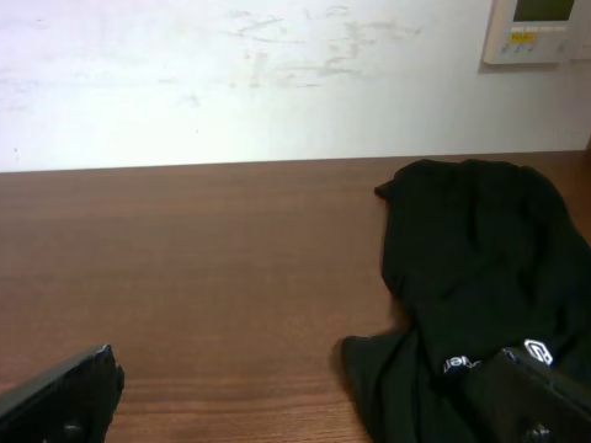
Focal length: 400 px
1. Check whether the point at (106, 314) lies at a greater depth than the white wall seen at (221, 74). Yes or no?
no
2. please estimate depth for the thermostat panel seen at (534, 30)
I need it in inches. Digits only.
21.5
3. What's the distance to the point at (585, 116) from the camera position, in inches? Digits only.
24.8
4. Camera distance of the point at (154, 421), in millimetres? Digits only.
261
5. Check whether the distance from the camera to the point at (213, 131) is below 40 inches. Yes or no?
yes
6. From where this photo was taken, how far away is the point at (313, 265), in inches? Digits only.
15.8
